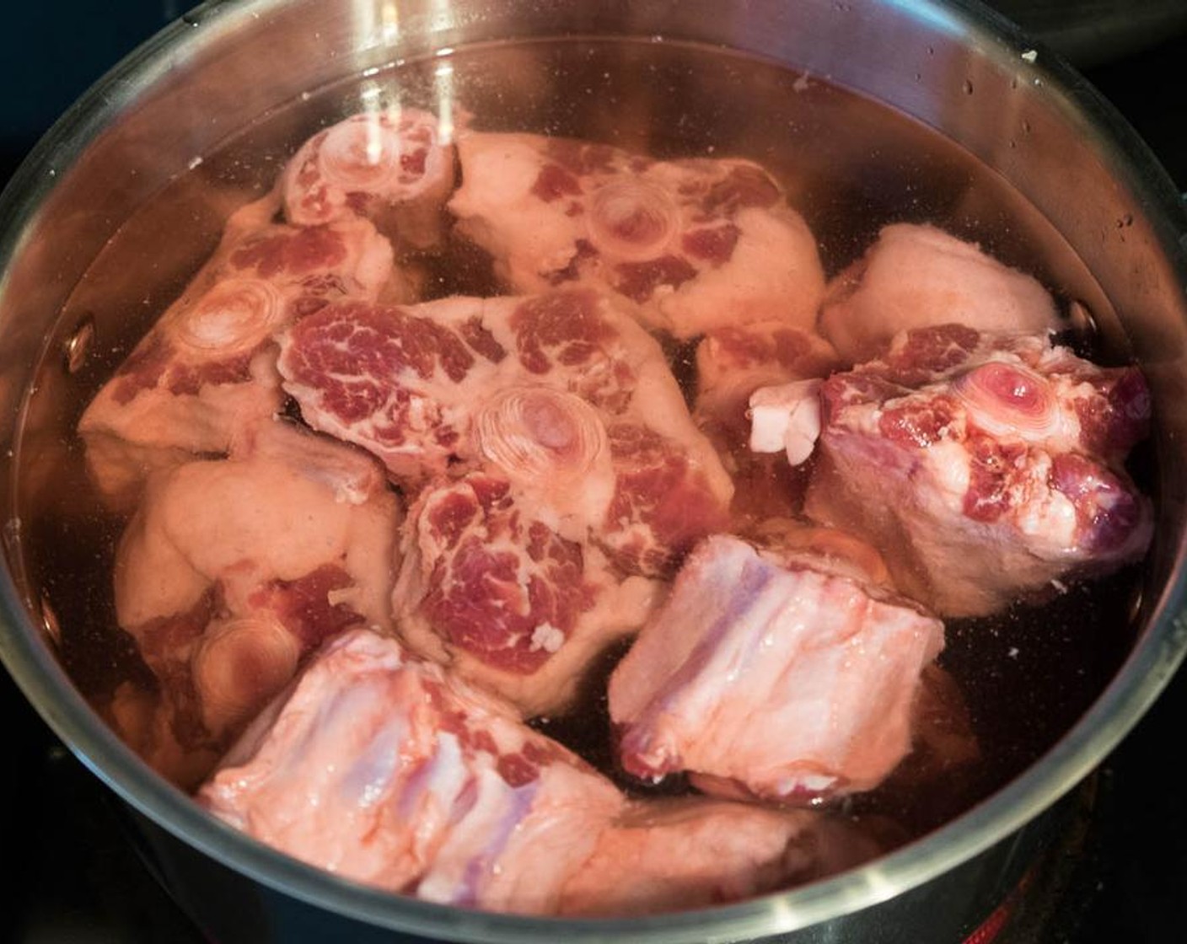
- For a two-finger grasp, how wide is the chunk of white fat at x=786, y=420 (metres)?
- 0.015 m.
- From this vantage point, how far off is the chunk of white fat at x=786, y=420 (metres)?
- 0.394 m.
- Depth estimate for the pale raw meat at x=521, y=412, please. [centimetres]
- 39.5 cm.
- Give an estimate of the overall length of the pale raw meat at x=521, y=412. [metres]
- 0.094 m.
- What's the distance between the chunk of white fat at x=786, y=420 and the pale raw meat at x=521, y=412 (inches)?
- 2.1 in.
